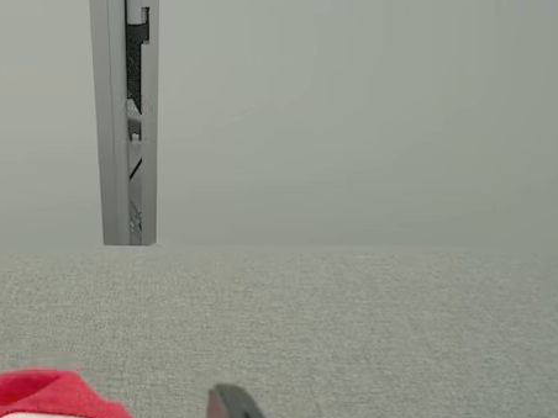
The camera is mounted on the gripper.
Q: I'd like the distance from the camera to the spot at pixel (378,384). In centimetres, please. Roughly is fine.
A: 30 centimetres from the camera.
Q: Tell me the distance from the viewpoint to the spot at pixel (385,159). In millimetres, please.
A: Around 768 millimetres.
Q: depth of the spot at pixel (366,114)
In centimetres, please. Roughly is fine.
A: Somewhere near 75 centimetres.
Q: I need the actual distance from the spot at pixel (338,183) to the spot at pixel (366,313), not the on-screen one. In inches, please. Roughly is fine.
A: Best guess: 16 inches.
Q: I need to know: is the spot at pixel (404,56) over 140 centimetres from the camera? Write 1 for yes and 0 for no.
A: 0
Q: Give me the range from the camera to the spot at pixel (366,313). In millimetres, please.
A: 366 millimetres or so.
